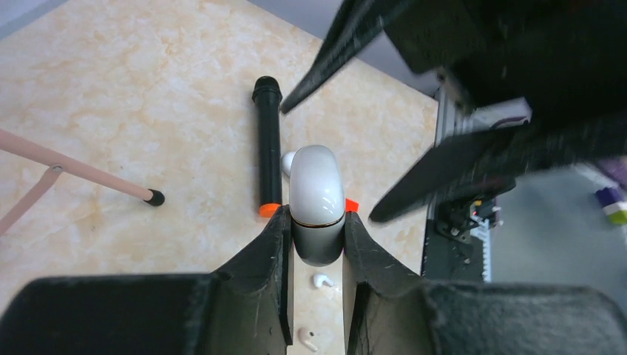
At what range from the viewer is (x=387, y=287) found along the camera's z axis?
0.066m

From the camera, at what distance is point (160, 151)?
453 mm

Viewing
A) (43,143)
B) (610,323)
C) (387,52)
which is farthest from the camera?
(387,52)

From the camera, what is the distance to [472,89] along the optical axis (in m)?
0.176

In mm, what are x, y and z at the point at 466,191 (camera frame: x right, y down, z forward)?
(70, 6, 150)

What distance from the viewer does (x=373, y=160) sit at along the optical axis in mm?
586

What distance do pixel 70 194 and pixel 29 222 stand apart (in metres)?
0.048

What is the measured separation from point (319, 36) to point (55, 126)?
0.555m

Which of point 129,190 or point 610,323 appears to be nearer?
point 610,323

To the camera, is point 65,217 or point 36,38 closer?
point 65,217

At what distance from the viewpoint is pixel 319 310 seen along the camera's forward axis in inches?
16.61

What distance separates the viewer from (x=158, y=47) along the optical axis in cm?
54.4

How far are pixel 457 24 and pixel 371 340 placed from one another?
143mm

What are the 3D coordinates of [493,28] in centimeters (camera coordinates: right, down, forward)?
(7.9, -6.7, 14.3)

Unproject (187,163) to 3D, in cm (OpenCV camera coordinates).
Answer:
(-18.9, -2.1, 45.9)

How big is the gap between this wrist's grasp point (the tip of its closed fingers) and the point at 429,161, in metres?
0.076

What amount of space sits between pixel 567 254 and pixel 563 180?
21.3 cm

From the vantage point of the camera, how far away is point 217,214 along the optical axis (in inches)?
17.25

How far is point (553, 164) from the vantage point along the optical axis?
133 millimetres

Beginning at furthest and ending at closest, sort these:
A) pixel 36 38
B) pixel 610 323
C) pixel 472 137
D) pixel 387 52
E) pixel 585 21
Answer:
1. pixel 387 52
2. pixel 36 38
3. pixel 472 137
4. pixel 585 21
5. pixel 610 323

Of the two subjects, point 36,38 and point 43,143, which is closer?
point 43,143

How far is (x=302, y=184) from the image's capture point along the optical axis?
0.407 feet

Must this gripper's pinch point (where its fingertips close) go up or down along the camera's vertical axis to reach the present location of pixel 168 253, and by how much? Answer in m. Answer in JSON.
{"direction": "down", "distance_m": 0.074}

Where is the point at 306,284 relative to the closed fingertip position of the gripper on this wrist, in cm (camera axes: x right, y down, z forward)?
(-1.7, 12.6, 28.4)

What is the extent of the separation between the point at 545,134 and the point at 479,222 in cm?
51.8

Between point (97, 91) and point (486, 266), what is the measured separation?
67.9 cm

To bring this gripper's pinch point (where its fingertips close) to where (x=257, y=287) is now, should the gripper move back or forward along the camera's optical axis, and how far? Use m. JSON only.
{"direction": "back", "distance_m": 0.085}
